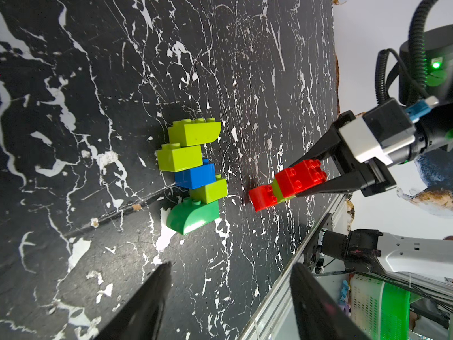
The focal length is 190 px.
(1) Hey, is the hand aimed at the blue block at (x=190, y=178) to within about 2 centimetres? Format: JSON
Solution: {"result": false}
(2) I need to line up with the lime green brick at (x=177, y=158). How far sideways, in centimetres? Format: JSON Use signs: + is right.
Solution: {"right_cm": -4.8}
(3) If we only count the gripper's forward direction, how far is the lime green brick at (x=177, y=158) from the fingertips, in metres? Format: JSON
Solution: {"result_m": 0.090}
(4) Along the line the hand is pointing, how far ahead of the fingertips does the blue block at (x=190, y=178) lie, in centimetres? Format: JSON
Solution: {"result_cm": 9.3}
